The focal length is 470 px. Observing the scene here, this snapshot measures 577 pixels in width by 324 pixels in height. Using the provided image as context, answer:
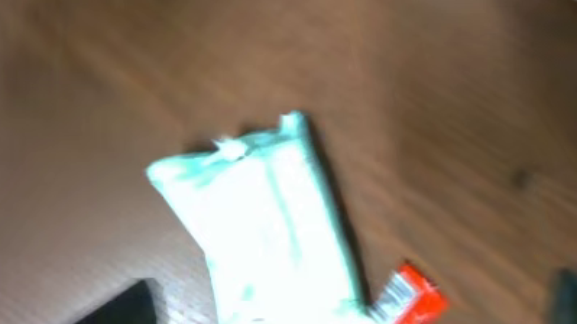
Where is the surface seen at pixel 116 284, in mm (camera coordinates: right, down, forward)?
(-93, 67, 273)

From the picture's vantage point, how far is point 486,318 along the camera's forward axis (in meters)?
0.255

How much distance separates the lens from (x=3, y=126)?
0.287 meters

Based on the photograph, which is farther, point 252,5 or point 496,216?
point 252,5

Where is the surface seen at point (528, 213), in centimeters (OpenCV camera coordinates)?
(14.0, 3.0, 25.9)

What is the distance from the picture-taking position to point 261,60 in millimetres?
281

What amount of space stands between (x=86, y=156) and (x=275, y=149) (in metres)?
0.113

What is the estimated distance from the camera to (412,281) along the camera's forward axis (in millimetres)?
258

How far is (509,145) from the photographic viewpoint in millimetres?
264

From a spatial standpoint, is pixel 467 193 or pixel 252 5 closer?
pixel 467 193

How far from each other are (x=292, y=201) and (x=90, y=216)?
0.384ft

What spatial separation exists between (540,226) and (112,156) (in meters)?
0.250

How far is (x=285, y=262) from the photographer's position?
24.8 centimetres

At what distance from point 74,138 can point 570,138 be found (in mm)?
291

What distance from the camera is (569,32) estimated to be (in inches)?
10.62

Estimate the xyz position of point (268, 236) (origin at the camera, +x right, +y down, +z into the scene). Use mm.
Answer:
(-9, 38, 246)

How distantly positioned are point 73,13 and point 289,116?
0.477ft

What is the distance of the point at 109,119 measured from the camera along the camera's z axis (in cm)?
28.3

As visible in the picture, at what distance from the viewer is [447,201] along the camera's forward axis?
0.263m

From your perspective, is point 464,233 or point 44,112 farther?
point 44,112

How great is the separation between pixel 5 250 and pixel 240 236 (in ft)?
0.444
